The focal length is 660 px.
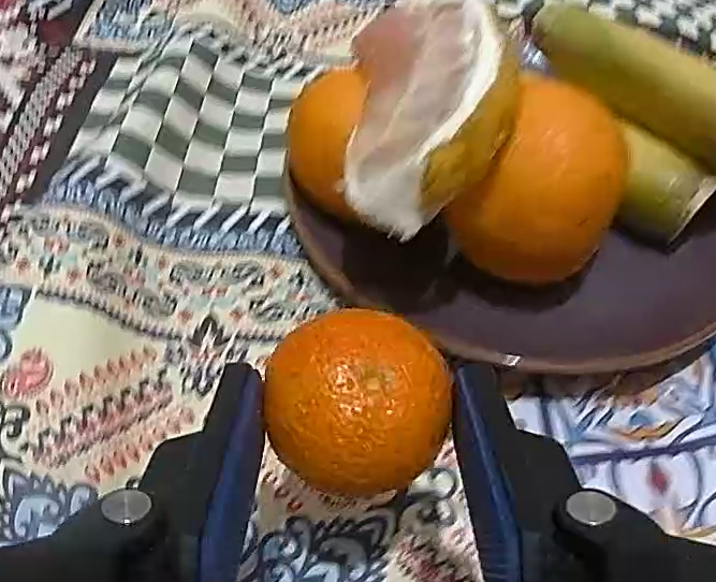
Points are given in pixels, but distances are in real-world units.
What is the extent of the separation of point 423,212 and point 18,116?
7.39 inches

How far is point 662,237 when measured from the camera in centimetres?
22.8

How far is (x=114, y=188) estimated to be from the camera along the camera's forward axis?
0.722ft

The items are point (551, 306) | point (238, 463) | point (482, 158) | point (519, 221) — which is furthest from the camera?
point (551, 306)

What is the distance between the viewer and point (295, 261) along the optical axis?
0.748 ft

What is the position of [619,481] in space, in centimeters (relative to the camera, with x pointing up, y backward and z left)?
(-5.9, -18.4, -7.9)

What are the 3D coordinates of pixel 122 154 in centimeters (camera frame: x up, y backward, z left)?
(4.9, -22.8, 8.7)

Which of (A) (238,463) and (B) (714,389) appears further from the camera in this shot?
(B) (714,389)

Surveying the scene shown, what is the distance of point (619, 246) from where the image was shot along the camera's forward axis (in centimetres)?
23.7

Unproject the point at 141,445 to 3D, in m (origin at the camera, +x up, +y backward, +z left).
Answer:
(-0.046, -0.181, 0.062)

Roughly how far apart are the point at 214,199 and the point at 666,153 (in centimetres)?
17.1

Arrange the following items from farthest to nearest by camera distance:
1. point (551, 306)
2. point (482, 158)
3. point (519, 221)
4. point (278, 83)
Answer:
point (278, 83) > point (551, 306) > point (519, 221) > point (482, 158)

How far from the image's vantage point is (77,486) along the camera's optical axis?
0.16m

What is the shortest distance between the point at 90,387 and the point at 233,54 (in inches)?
7.29

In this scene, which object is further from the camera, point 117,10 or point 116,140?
point 117,10

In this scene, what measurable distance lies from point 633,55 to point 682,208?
6.4cm

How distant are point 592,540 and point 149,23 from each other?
13.03 inches

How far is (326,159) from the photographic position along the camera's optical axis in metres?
0.21

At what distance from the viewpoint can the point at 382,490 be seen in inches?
4.64

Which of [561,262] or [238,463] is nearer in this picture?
[238,463]

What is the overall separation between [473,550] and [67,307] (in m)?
0.14

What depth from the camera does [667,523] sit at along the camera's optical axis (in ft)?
0.58

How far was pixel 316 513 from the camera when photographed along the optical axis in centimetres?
17.8
